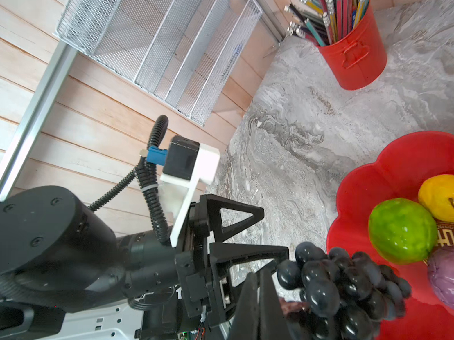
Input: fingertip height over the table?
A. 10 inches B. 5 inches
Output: A
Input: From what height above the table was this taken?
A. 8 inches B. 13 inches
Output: B
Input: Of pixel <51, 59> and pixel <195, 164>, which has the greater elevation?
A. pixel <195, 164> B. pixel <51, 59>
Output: B
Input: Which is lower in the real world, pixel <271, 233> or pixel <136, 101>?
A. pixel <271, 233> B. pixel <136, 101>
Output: A
